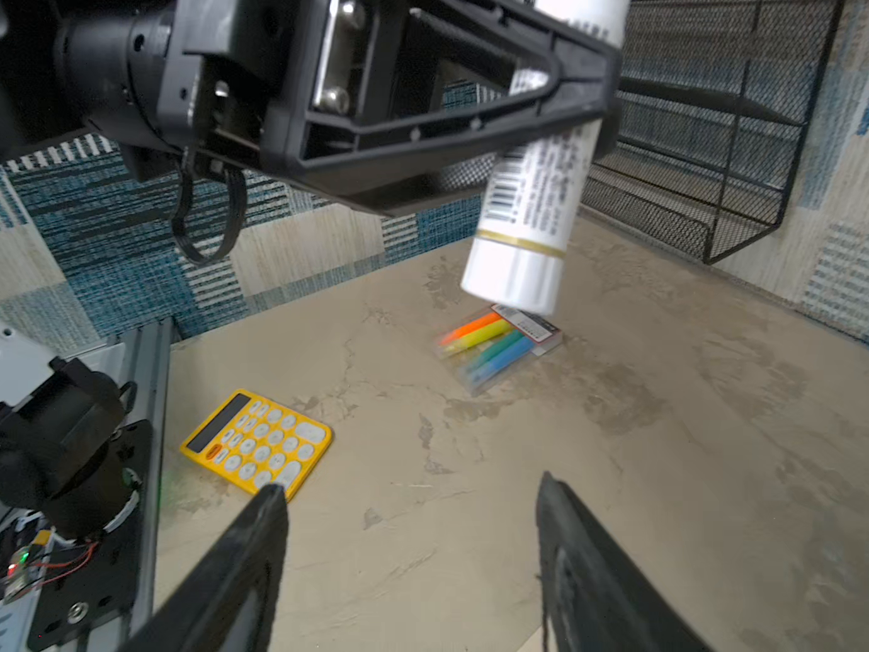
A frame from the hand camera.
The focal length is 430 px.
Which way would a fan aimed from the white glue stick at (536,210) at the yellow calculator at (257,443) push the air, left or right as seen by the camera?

Left.

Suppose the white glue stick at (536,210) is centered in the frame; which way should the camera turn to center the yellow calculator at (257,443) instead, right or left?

Left.

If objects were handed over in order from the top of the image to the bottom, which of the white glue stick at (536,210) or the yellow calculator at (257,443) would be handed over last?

The yellow calculator.

